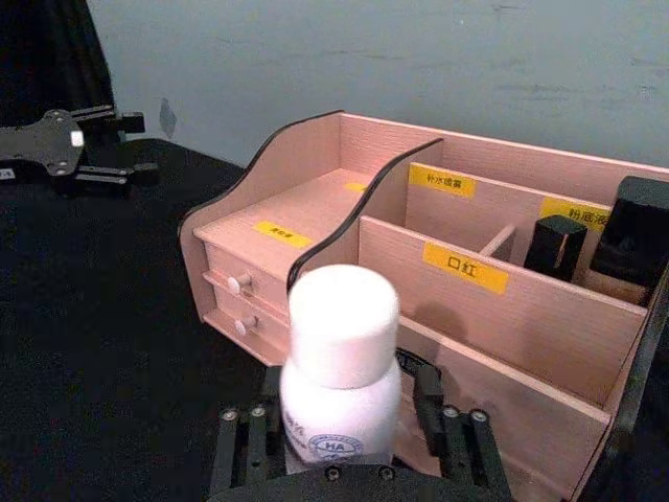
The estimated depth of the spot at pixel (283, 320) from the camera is 272mm.
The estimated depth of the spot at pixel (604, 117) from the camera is 322mm.
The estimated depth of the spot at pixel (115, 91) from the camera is 884mm.
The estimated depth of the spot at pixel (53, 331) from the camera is 334mm.
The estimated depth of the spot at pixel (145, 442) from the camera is 247mm.
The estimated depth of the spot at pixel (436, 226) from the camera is 304mm.
